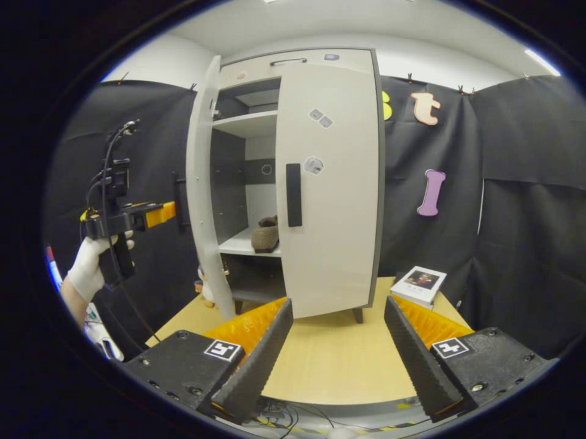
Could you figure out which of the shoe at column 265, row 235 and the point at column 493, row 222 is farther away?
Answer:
point at column 493, row 222
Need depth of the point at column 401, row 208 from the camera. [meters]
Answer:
0.944
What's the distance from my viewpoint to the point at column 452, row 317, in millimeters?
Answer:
468
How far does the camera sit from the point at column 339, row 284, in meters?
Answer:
0.508
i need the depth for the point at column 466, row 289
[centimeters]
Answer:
85.0
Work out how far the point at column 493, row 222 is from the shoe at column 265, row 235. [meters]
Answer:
1.190
